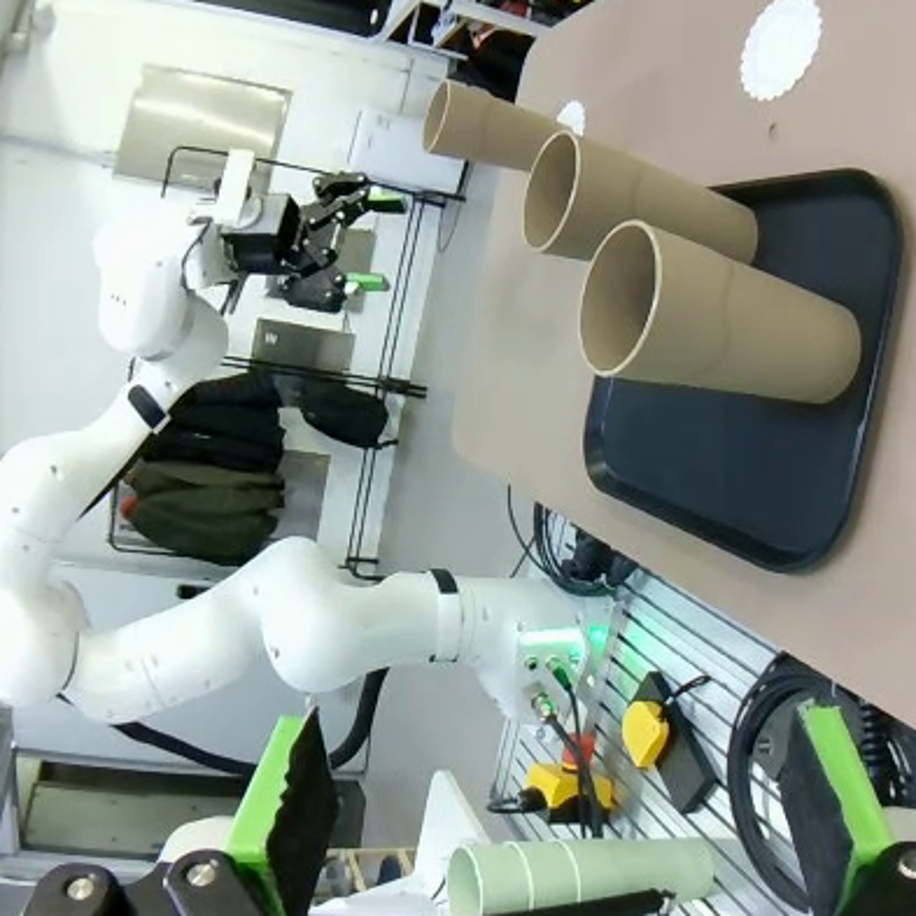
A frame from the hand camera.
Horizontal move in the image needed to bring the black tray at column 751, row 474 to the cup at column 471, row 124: left.
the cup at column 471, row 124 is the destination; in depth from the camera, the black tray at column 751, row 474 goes farther
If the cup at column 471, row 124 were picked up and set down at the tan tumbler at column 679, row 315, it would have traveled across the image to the right.
